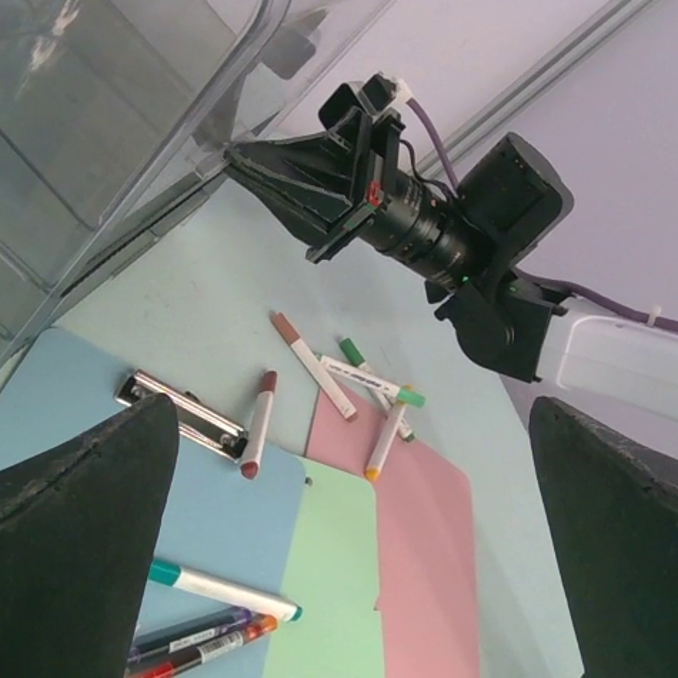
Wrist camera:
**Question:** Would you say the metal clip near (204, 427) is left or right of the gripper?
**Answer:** left

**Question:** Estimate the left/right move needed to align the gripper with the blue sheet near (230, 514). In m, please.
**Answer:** left 0.086 m

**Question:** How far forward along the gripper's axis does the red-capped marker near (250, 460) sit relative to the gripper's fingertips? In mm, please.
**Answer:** 127 mm

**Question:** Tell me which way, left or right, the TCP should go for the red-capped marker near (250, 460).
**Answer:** left

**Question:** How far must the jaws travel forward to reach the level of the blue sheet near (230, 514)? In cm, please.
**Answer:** 9.5 cm

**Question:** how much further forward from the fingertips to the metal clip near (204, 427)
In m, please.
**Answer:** 0.149 m

